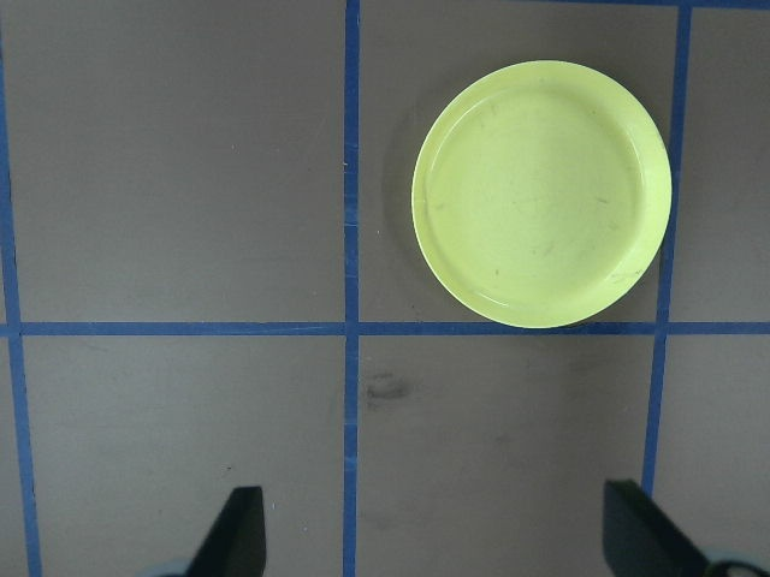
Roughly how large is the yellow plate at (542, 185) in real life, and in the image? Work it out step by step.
Physical size ≈ 18.5 cm
Edges: (447, 288), (636, 99)
Apparent size = √((636 - 447)² + (288 - 99)²) = 267 px
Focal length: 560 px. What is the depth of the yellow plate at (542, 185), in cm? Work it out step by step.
Distance = focal length · physical size / apparent size = 560 · 18.5 / 267 = 38.8 cm
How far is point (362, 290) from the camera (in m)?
0.41
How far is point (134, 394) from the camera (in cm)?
41.5
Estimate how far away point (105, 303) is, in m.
0.40
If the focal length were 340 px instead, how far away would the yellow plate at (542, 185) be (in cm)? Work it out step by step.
Distance = focal length · physical size / apparent size = 340 · 18.5 / 267 = 23.6 cm
